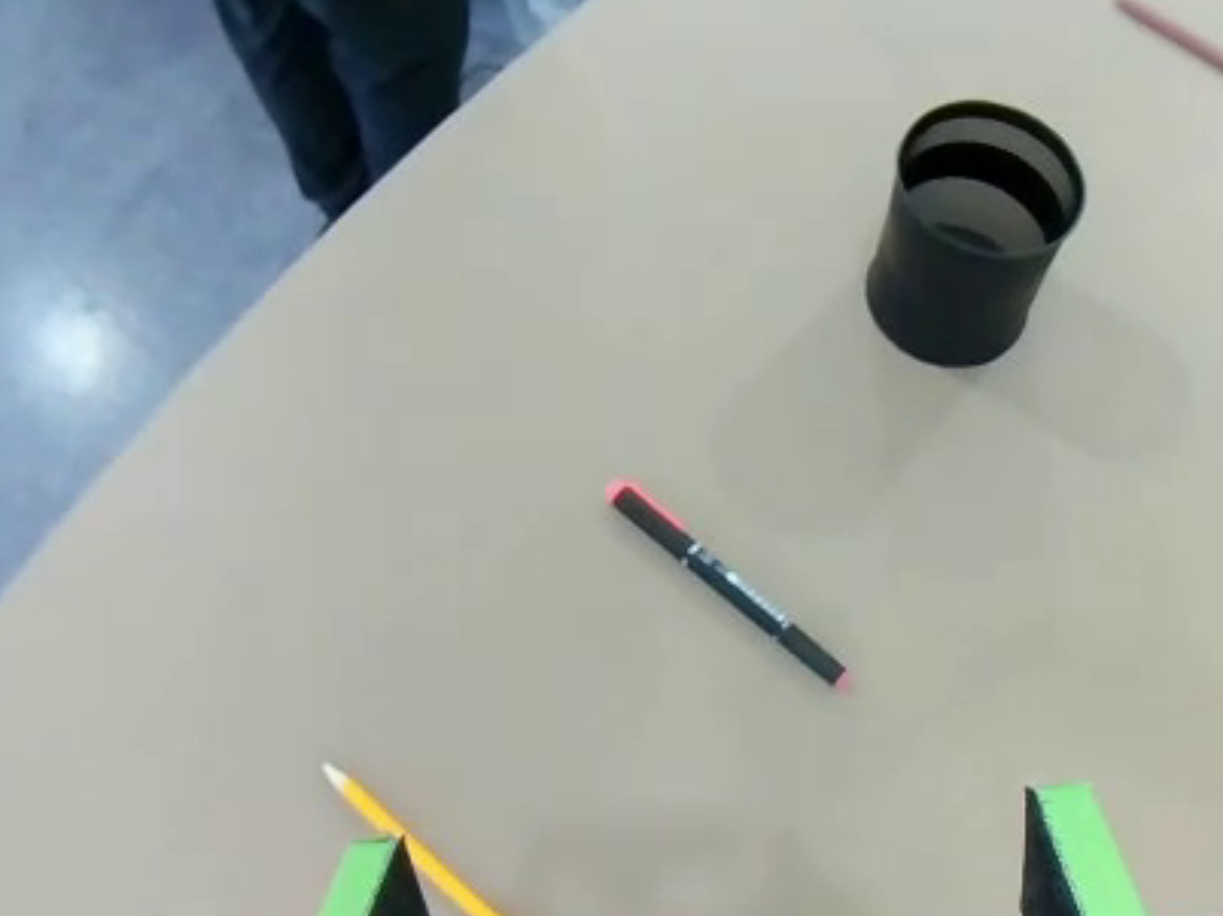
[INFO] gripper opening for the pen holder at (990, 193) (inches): 2.8
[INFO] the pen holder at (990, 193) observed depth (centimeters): 49.9
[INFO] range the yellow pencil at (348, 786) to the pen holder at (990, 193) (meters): 0.400
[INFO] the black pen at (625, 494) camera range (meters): 0.492
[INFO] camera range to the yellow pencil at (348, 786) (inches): 17.8
